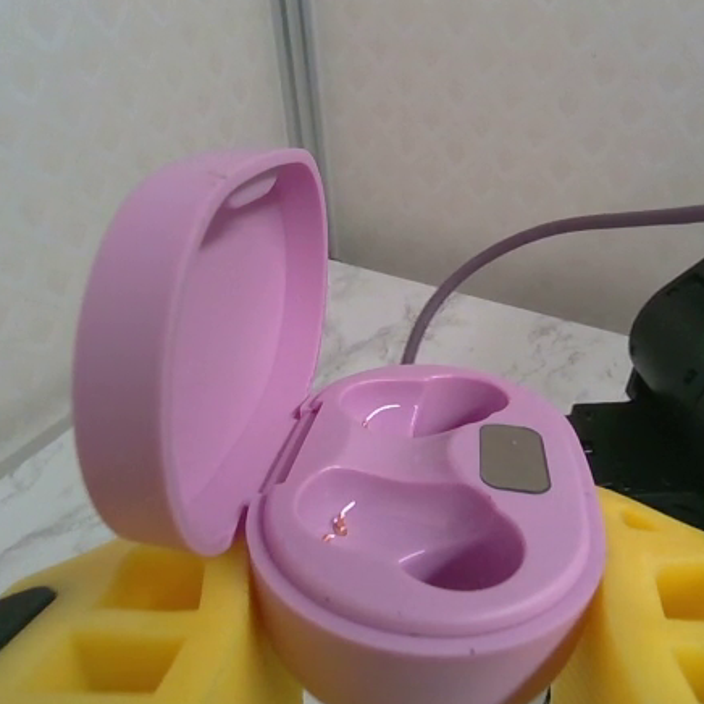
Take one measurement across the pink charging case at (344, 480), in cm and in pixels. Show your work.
Real size ≈ 6.3 cm
Edges: (106, 234), (543, 685)
Size in the image = sqrt((543 - 106)^2 + (685 - 234)^2) = 628 px
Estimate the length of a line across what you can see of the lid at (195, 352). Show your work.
Real size ≈ 4.3 cm
Edges: (163, 545), (229, 151)
Size in the image = sqrt((229 - 163)^2 + (545 - 151)^2) = 399 px
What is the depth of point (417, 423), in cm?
10.3
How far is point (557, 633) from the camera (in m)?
0.06
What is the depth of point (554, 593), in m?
0.06
